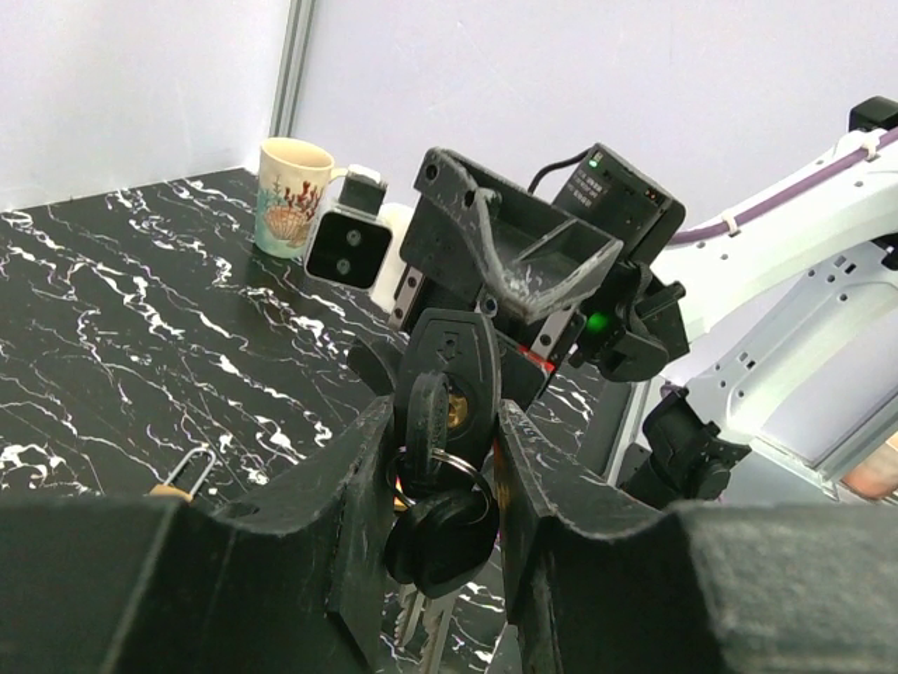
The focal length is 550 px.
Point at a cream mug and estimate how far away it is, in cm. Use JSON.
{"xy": [298, 169], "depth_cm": 67.1}
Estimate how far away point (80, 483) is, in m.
0.409
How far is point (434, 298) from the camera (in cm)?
29.8
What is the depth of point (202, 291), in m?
0.637
